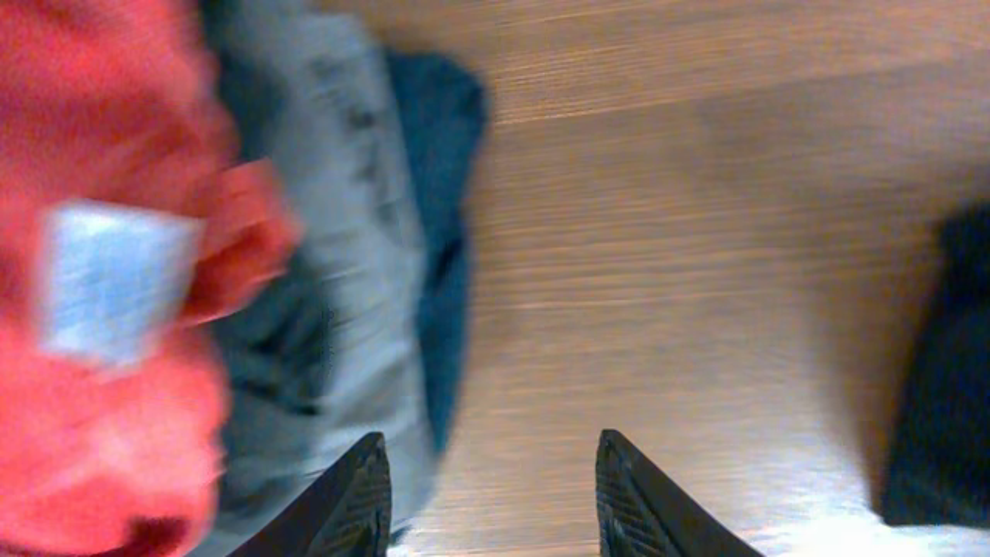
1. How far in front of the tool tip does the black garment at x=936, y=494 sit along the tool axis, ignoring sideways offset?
~11.7 cm
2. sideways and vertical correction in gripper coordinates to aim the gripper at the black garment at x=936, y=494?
Right by 23.4 cm; down by 14.6 cm
